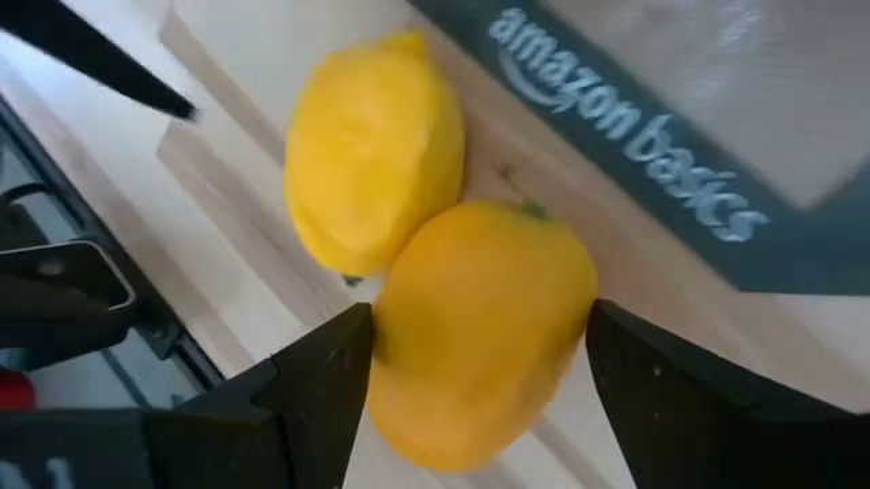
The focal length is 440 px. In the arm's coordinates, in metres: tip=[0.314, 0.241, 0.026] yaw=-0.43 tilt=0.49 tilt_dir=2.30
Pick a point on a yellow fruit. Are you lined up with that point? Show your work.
Yellow fruit: at (484, 300)
Spot straight below the gripper: (482, 323)
Gap right in the picture ≈ 0.005 m
Gap up in the picture ≈ 0.009 m
Picture right, in the arm's axes = (cos(yaw), sin(yaw)) = (cos(-0.43), sin(-0.43)) = (0.909, -0.417)
Picture up, in the arm's axes = (-sin(yaw), cos(yaw)) = (0.417, 0.909)
Move = gap right × picture right + gap up × picture up = 0.005 × (0.909, -0.417) + 0.009 × (0.417, 0.909) = (0.008, 0.006) m
Goal = tip + move = (0.314, 0.241) + (0.008, 0.006) = (0.322, 0.247) m
Length of the move = √(0.008² + 0.006²) = 0.010 m
Lined up (within 0.02 m)? 0.010 < 0.02, so yes
